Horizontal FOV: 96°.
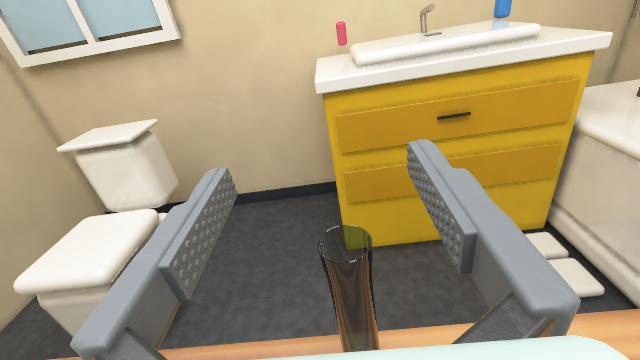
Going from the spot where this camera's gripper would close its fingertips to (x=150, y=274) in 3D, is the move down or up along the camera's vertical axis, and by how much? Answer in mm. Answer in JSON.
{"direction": "down", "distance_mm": 31}

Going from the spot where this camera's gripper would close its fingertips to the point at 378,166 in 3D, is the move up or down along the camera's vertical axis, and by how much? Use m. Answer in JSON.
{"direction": "up", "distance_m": 0.052}

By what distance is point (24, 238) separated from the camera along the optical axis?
1545 millimetres

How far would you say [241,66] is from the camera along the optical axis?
5.151ft

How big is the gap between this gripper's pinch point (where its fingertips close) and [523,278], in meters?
0.09

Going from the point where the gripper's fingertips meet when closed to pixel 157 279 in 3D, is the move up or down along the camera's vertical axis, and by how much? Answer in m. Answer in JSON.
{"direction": "down", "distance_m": 0.033}

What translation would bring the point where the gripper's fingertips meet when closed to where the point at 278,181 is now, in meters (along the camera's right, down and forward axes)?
(-0.274, 0.015, 1.800)

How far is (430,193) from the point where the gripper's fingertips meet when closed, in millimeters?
52

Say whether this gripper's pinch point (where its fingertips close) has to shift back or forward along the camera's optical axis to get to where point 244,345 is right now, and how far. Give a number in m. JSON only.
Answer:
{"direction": "forward", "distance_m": 0.130}

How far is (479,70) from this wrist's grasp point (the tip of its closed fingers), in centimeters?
112.5

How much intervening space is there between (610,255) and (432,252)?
62.4cm

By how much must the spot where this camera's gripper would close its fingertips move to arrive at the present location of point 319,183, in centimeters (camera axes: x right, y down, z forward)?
(-0.2, 2.8, 179.9)

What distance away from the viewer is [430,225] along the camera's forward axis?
4.546ft

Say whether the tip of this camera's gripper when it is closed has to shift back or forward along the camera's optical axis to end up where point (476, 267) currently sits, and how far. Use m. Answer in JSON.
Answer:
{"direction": "back", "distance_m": 0.056}

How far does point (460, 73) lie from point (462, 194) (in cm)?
112.0

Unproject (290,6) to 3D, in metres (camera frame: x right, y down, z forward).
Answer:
(-0.144, -0.848, 1.427)

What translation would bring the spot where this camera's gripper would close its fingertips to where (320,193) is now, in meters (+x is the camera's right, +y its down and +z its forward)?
(0.004, 0.096, 1.831)

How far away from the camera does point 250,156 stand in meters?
1.84

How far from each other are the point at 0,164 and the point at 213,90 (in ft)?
3.67

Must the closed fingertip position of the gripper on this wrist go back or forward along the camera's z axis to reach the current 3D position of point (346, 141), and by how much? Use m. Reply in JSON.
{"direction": "forward", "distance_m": 1.024}
